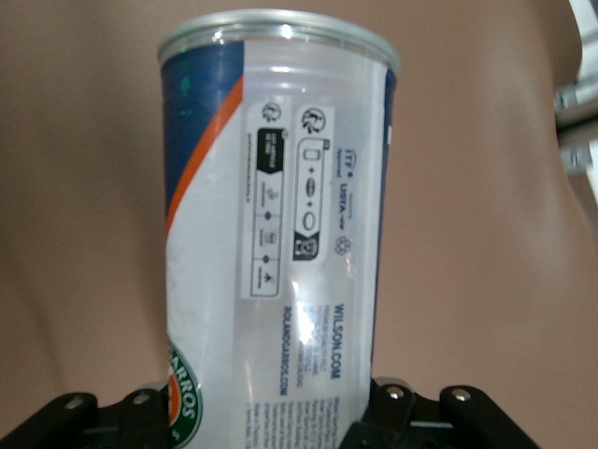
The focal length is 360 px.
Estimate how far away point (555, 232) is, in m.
0.349
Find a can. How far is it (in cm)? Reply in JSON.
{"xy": [278, 95], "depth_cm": 8.9}
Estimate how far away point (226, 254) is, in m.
0.092
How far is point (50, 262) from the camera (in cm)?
25.6
